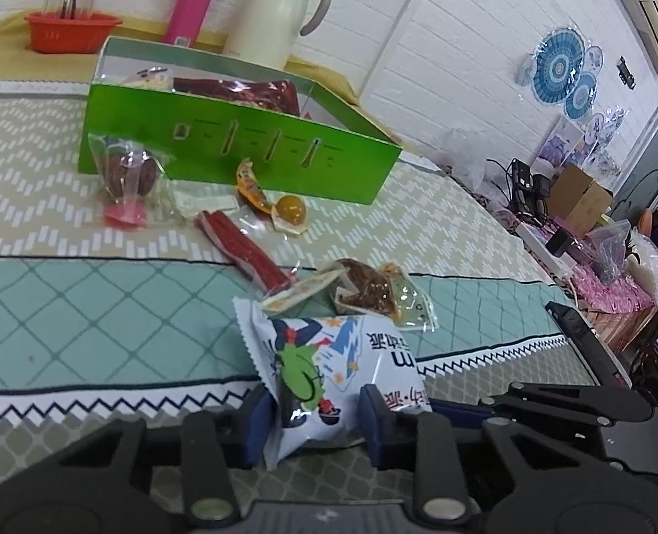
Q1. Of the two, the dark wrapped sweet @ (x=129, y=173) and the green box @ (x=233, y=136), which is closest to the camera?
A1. The dark wrapped sweet.

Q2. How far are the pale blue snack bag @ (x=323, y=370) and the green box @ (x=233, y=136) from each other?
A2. Approximately 0.205 meters.

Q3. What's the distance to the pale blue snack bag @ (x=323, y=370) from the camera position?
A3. Approximately 0.156 meters.

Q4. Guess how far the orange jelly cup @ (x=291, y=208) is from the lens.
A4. Approximately 0.298 meters.

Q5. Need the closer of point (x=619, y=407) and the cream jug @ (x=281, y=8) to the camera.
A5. Point (x=619, y=407).

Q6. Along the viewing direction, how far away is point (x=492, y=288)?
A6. Approximately 0.381 meters.

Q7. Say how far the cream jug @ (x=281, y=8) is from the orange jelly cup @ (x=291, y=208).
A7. Approximately 0.559 meters.

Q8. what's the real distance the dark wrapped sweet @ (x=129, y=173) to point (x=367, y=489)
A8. Approximately 0.223 meters.

